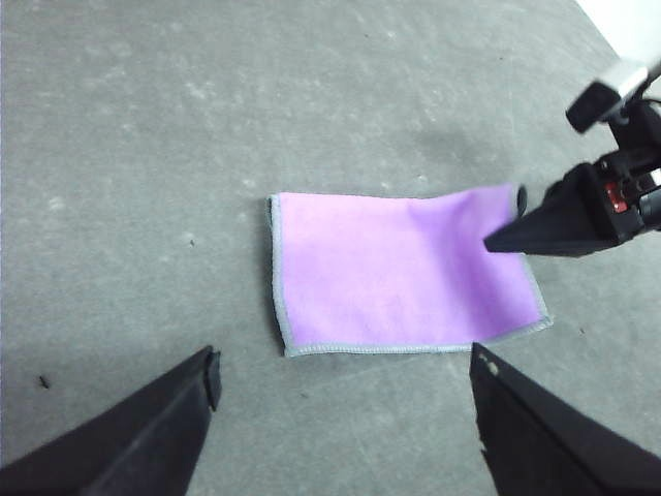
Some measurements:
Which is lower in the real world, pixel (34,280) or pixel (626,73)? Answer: pixel (34,280)
